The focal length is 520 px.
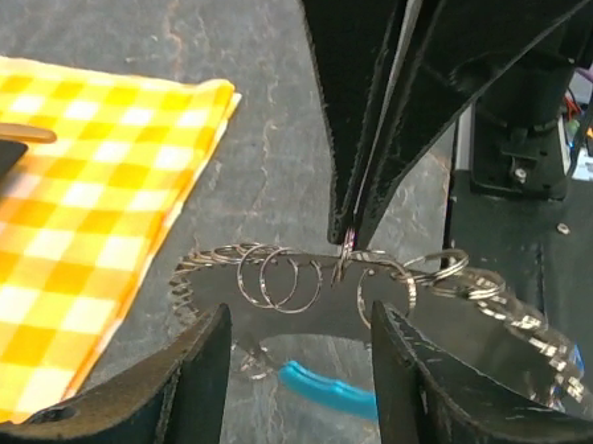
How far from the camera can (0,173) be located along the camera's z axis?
38.1 cm

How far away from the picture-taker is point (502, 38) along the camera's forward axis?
8.9cm

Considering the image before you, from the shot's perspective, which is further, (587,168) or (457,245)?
(587,168)

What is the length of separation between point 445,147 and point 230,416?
28.0 centimetres

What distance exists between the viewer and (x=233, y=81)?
0.50 metres

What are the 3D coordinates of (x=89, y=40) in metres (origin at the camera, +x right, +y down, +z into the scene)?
(-0.218, -0.191, 0.559)

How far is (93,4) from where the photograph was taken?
618 millimetres

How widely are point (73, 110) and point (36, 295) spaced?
20.4 cm

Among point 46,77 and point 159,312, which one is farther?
point 46,77

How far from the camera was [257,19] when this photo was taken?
0.59 meters

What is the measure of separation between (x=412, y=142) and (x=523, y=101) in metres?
0.33

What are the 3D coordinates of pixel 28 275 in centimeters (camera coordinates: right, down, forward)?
(-17.3, 3.5, 33.6)

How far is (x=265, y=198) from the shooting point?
392 millimetres

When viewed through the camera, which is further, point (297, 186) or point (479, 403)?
point (297, 186)

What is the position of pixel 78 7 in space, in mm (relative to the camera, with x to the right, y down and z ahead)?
(-251, -247, 613)

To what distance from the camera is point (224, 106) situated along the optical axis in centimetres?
45.5

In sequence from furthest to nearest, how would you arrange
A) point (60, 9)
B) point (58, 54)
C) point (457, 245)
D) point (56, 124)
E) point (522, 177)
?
point (60, 9) → point (58, 54) → point (56, 124) → point (522, 177) → point (457, 245)

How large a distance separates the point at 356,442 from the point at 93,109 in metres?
0.36

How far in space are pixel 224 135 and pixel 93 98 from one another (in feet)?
0.43

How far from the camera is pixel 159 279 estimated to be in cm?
34.0

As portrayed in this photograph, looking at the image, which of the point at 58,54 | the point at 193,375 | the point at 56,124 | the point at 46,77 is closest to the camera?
the point at 193,375

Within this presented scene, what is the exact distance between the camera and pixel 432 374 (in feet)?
0.31

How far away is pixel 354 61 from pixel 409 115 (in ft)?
0.06
